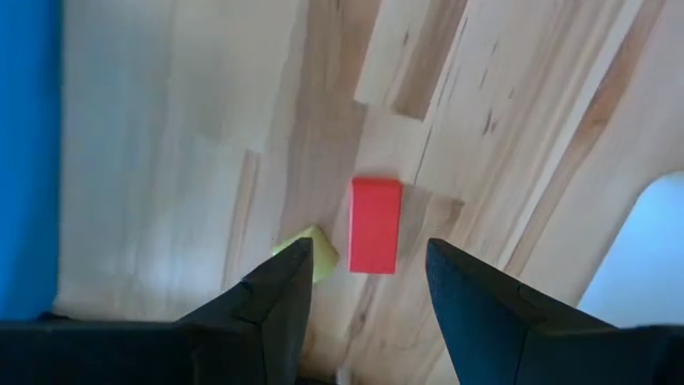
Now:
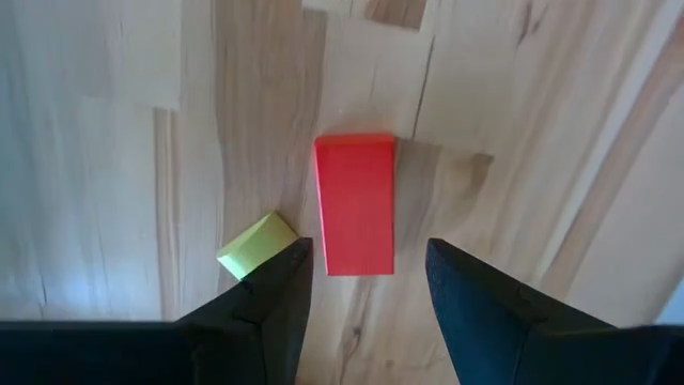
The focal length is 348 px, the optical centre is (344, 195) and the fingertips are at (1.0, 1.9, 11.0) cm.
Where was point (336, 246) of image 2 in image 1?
[357, 251]
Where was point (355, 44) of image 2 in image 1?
[383, 125]
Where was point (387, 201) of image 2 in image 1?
[394, 223]
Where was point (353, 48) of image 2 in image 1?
[381, 127]
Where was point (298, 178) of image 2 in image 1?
[335, 204]
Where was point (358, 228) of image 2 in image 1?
[374, 239]
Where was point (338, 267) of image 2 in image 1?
[356, 266]
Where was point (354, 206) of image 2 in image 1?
[373, 225]
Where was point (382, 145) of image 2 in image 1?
[394, 187]
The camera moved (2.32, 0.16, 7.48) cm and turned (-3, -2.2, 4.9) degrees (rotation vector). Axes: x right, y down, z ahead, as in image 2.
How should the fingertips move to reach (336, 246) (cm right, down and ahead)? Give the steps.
Same point in image 1: (357, 251)
Lens distortion: small
Without the rotation = (357, 251) rotated by (3, 2.2, -4.9) degrees = (374, 231)
Parallax in x = 374 − 336 = 38 px
Pixels from centre = 374 − 344 = 30 px
Depth = (focal length × move right − pixels from centre × move ahead) ÷ parallax = (348 × 2.32 − 30 × 7.48) ÷ 38 = (807.36 − 224.4) ÷ 38 = 582.96 ÷ 38 = 15.3 cm
Right of the camera = (x − centre x) × depth ÷ focal length = (336 − 344) × 15.3 ÷ 348 = -0.4 cm
Down from the camera = (y − centre y) × depth ÷ focal length = (246 − 195) × 15.3 ÷ 348 = 2.2 cm
Offset = (right, down, depth) − fingertips = (-0.4, 2.2, 15.3) − (1.0, 1.9, 11.0) = (-1.4, 0.3, 4.3) cm
Between the fingers? no
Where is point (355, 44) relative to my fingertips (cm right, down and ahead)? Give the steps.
Same point in image 1: (383, 125)
Lens distortion: small
Without the rotation = (383, 125) rotated by (3, 2.2, -4.9) degrees = (390, 102)
Parallax in y = 102 − 44 = 58 px
Pixels from centre = 102 − 195 = -93 px
Depth = (focal length × move down − pixels from centre × move ahead) ÷ parallax = (348 × 0.16 − (-93) × 7.48) ÷ 58 = (55.68 − (-695.64)) ÷ 58 = 751.32 ÷ 58 = 13.0 cm
Right of the camera = (x − centre x) × depth ÷ focal length = (355 − 344) × 13.0 ÷ 348 = 0.4 cm
Down from the camera = (y − centre y) × depth ÷ focal length = (44 − 195) × 13.0 ÷ 348 = -5.6 cm
Offset = (right, down, depth) − fingertips = (0.4, -5.6, 13.0) − (1.0, 1.9, 11.0) = (-0.6, -7.5, 2.0) cm
Between the fingers? no
